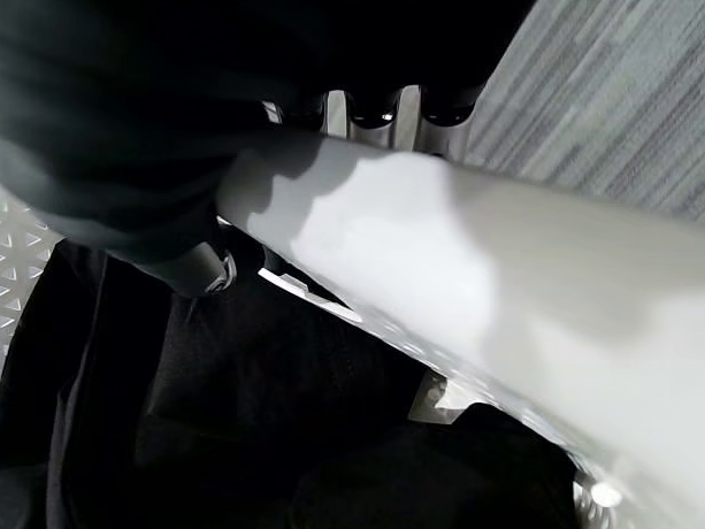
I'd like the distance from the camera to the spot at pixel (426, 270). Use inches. 2.3
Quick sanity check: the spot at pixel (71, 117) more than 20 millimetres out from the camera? yes
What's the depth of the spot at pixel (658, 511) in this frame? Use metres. 0.052
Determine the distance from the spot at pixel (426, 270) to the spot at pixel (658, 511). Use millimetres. 48
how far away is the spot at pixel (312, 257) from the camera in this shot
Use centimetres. 6.8
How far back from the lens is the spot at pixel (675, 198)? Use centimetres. 62.4
